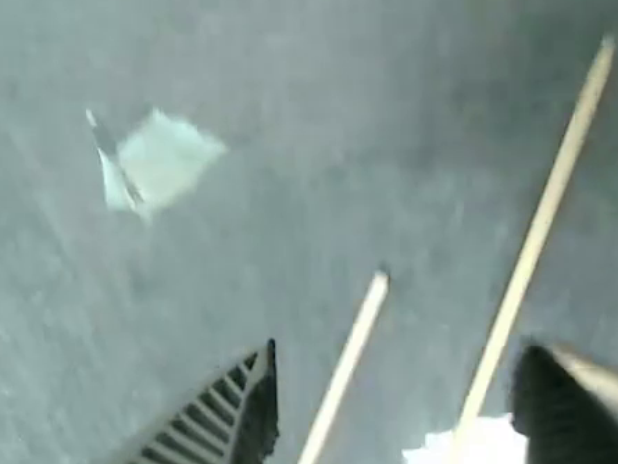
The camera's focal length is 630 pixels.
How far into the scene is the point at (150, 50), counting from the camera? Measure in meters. 0.258
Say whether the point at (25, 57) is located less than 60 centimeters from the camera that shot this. Yes
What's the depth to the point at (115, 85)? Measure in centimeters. 26.4
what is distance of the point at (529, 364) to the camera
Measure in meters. 0.118
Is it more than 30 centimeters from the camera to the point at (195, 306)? No
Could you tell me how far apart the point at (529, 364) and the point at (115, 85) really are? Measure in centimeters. 20.8
